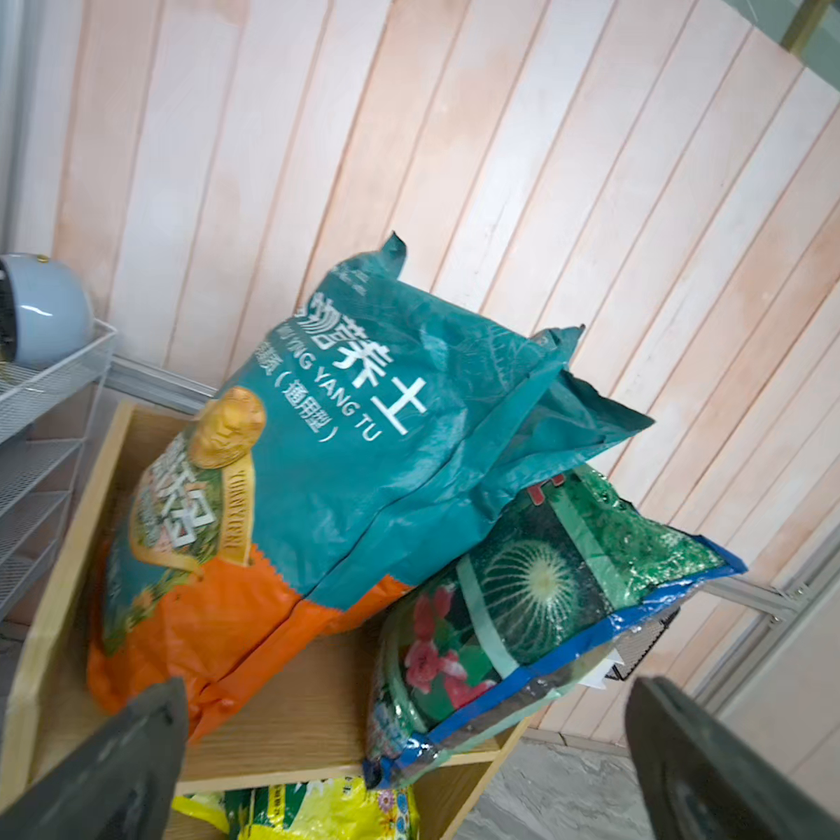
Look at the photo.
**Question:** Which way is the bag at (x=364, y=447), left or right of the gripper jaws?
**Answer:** For the bag at (x=364, y=447), it's left.

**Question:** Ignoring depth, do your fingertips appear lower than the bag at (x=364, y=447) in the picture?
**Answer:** Yes.

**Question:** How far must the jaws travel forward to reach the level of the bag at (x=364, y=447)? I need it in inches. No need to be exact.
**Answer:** About 6 inches, forward only.

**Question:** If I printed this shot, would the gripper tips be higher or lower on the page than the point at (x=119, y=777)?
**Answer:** In the shot, the gripper tips appear higher than the point at (x=119, y=777).

